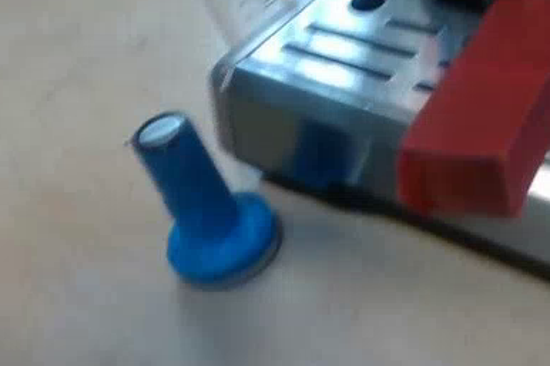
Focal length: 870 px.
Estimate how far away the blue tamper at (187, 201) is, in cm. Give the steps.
Physical size ≈ 7.4 cm
Endpoints: (131, 141), (253, 272)
Apparent size = √((253 - 131)² + (272 - 141)²) = 179 px
Distance = focal length × physical size / apparent size = 870 × 7.4 / 179 = 36.0 cm
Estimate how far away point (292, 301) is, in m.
0.363
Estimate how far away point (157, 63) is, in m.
0.529
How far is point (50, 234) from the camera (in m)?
0.441
